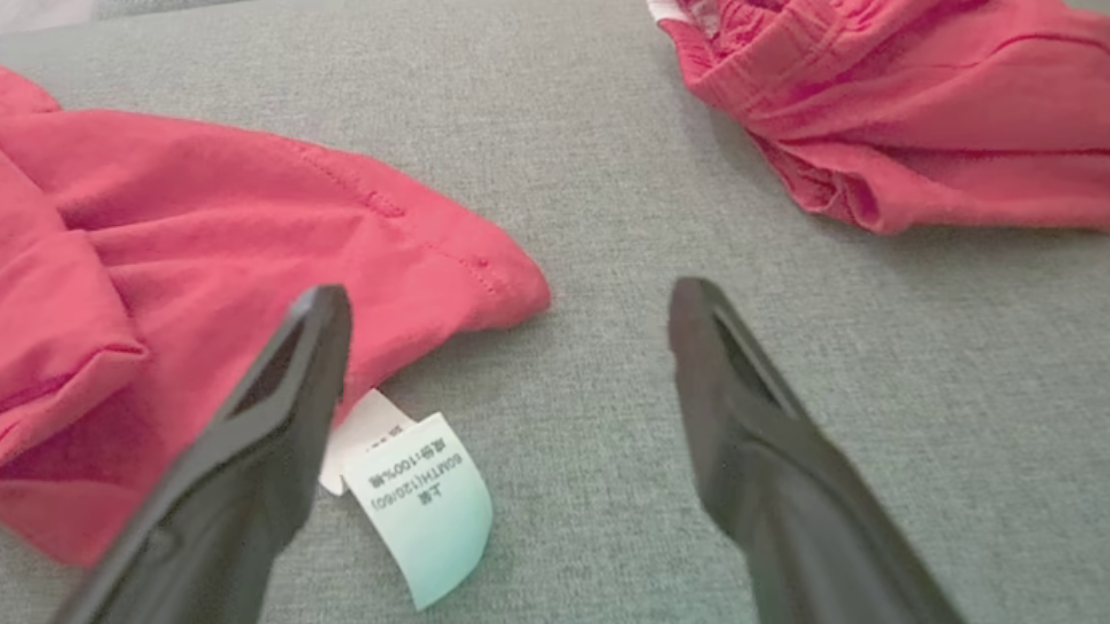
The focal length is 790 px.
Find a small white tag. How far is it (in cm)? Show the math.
Pixel: (414, 482)
Endpoints: (390, 438), (467, 577)
Apparent span = √((467 − 390)² + (577 − 438)²) = 159 px
Actual span ≈ 3.2 cm
Distance from the camera = focal length × actual span / apparent span = 790 × 3.2 / 159 = 15.9 cm
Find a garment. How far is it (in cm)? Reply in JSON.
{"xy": [950, 101], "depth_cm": 22.2}
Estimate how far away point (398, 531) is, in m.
0.156
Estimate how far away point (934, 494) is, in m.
0.171
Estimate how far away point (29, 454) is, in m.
0.164
